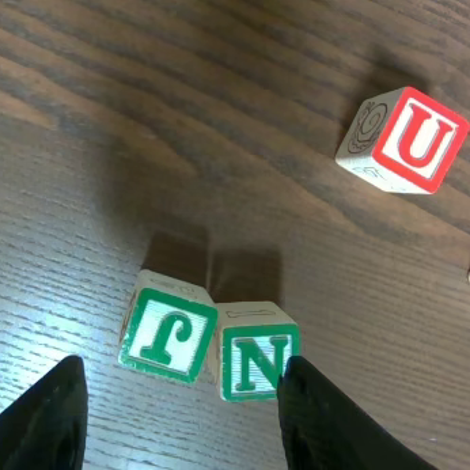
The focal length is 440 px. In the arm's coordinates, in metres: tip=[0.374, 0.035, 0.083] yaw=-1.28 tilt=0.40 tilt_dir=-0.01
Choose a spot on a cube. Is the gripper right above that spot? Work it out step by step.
Cube: at (169, 325)
Where the gripper would land: (155, 309)
Gap right in the picture: about 0.005 m
Gap up in the picture: about -0.006 m
Picture right, in the arm's axes = (cos(yaw), sin(yaw)) = (cos(-1.28), sin(-1.28)) = (0.287, -0.958)
Picture up, in the arm's axes = (-sin(yaw), cos(yaw)) = (0.958, 0.287)
Move = gap right * picture right + gap up * picture up = 0.005 * (0.287, -0.958) + (-0.006) * (0.958, 0.287) = (-0.004, -0.007) m
Goal = tip + move = (0.374, 0.035) + (-0.004, -0.007) = (0.370, 0.028) m
Distance to move = sqrt((-0.004)^2 + (-0.007)^2) = 0.008 m
Lined up (within 0.02 m)? 0.008 < 0.02, so yes
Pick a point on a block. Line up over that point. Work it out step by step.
Block: at (401, 144)
Where the gripper would land: (155, 309)
Gap right in the picture: about 0.089 m
Gap up in the picture: about 0.059 m
Picture right, in the arm's axes = (cos(yaw), sin(yaw)) = (cos(-1.28), sin(-1.28)) = (0.287, -0.958)
Picture up, in the arm's axes = (-sin(yaw), cos(yaw)) = (0.958, 0.287)
Move = gap right * picture right + gap up * picture up = 0.089 * (0.287, -0.958) + 0.059 * (0.958, 0.287) = (0.082, -0.068) m
Goal = tip + move = (0.374, 0.035) + (0.082, -0.068) = (0.456, -0.033) m
Distance to move = sqrt(0.082^2 + (-0.068)^2) = 0.107 m
Lined up to begin with (within 0.02 m)? 0.107 >= 0.02, so no
